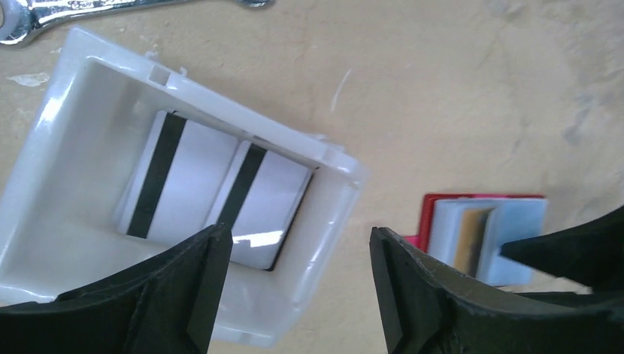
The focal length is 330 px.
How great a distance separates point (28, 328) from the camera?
0.153 ft

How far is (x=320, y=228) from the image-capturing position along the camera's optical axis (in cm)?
22.5

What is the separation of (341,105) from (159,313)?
205mm

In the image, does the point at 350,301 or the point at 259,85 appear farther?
the point at 350,301

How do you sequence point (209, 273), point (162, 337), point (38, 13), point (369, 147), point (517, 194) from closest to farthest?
1. point (162, 337)
2. point (209, 273)
3. point (38, 13)
4. point (369, 147)
5. point (517, 194)

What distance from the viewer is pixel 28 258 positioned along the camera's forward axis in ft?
0.499

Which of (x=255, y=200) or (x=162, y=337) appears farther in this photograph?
(x=255, y=200)

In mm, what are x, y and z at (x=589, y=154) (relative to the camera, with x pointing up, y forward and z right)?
(26, 365, 320)

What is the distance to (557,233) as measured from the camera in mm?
293

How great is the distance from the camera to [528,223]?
13.28 inches

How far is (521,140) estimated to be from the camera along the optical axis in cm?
32.6

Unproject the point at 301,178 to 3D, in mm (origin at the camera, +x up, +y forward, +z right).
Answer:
(-1, 249, -8)

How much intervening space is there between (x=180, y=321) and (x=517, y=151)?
0.347m

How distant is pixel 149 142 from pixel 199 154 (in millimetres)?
32

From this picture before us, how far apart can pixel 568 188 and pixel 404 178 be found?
22.4 cm

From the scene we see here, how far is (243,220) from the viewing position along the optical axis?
241 mm

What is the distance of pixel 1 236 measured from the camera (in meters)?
0.138

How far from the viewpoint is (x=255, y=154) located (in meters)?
0.236

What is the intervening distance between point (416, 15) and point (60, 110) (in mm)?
251

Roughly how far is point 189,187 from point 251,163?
4.6 centimetres

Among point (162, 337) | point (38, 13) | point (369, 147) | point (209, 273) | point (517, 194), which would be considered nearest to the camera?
point (162, 337)

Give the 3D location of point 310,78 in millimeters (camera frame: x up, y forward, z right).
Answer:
(74, 245, -1)

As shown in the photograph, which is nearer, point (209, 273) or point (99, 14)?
point (209, 273)
